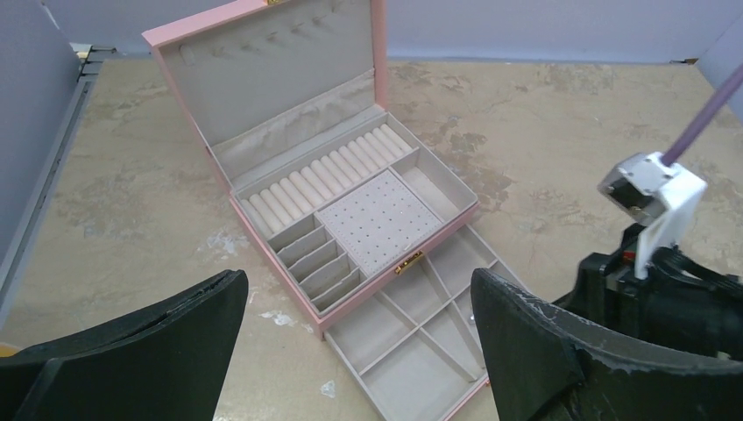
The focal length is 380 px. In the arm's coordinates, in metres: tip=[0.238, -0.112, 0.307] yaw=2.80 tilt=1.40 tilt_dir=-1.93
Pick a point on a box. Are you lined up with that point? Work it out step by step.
Box: pixel (354, 208)
Going straight down, the gripper lands at: (342, 387)
Offset right in the picture ≈ 0.004 m
Offset up in the picture ≈ 0.173 m
Picture right, in the arm's axes = (cos(yaw), sin(yaw)) = (cos(2.80), sin(2.80)) = (-0.942, 0.335)
Picture up, in the arm's axes = (-sin(yaw), cos(yaw)) = (-0.335, -0.942)
Move = offset right × picture right + offset up × picture up = 0.004 × (-0.942, 0.335) + 0.173 × (-0.335, -0.942) = (-0.062, -0.162) m
Target = tip + move = (0.238, -0.112) + (-0.062, -0.162) = (0.176, -0.274) m
Length of the move = √((-0.062)² + (-0.162)²) = 0.173 m
Lined up (within 0.02 m)? 0.173 ≥ 0.02, so no
